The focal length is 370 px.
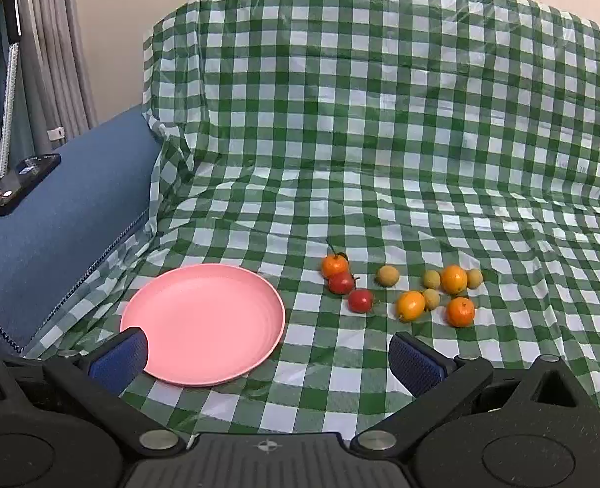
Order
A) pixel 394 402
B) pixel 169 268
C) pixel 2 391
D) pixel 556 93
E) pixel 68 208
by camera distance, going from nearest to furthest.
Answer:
pixel 2 391 → pixel 394 402 → pixel 68 208 → pixel 169 268 → pixel 556 93

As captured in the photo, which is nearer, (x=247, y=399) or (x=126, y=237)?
(x=247, y=399)

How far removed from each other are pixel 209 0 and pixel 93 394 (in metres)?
0.839

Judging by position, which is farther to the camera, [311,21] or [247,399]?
[311,21]

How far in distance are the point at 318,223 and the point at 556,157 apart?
566 mm

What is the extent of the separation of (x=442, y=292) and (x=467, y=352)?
109 mm

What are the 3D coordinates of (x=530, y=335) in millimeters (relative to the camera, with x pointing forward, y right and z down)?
(413, 310, 120)

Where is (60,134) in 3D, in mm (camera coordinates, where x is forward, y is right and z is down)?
(777, -608, -286)

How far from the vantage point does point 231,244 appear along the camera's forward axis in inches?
22.69

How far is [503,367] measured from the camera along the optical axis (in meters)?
0.380

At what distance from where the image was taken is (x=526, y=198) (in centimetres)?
68.6

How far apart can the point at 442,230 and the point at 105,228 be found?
547 mm

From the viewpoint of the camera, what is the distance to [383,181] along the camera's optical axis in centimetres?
72.7

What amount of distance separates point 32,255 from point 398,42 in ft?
2.359

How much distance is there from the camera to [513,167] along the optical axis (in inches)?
27.36

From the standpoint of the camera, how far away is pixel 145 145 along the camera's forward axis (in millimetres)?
597

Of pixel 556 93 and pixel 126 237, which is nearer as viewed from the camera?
pixel 126 237

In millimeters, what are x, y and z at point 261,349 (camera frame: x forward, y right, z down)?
(405, -42, 119)

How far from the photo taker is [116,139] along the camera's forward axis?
571 mm

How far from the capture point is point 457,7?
0.593m

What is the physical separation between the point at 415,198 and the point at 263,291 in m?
0.382

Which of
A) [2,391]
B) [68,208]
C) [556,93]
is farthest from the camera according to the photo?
[556,93]

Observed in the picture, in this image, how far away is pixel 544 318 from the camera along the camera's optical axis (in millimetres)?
432
